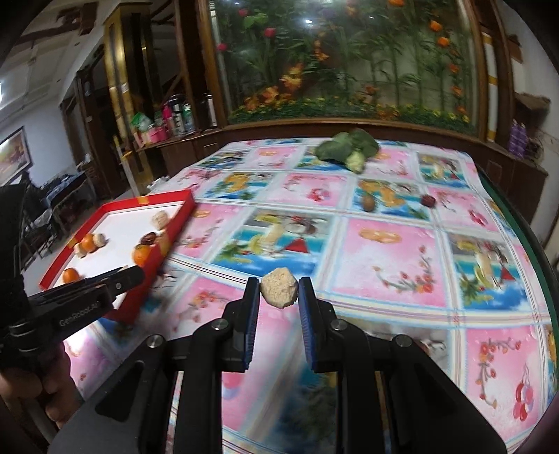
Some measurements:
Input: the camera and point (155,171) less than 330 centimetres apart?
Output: Yep
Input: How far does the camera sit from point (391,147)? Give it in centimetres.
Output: The camera is 44.9 centimetres from point (391,147).
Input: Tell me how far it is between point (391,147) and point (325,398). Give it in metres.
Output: Estimated: 0.526 metres.
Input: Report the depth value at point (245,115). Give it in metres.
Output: The depth is 1.340 metres.
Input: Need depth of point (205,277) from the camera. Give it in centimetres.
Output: Around 22.9 centimetres.
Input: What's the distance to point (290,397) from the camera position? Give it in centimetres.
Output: About 11.8 centimetres from the camera.
